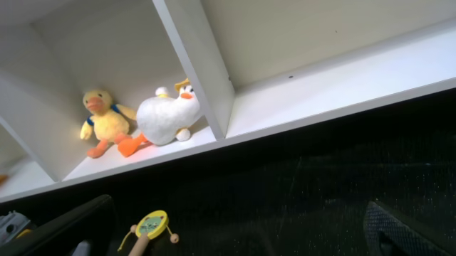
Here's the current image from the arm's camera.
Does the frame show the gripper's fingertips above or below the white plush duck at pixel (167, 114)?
below
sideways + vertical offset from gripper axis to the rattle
left by 11.2 centimeters and down by 21.0 centimeters
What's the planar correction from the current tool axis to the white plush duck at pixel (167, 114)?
left by 9.2 centimeters and down by 6.9 centimeters
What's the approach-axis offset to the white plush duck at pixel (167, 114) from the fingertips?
23.7 centimeters
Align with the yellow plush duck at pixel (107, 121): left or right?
left
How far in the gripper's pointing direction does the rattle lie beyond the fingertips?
15.8 centimeters
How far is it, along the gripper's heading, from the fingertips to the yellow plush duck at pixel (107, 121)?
32.3 centimeters
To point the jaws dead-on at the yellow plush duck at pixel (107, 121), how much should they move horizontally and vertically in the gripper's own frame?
left by 23.6 centimeters and down by 12.2 centimeters
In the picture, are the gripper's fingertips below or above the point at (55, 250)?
above
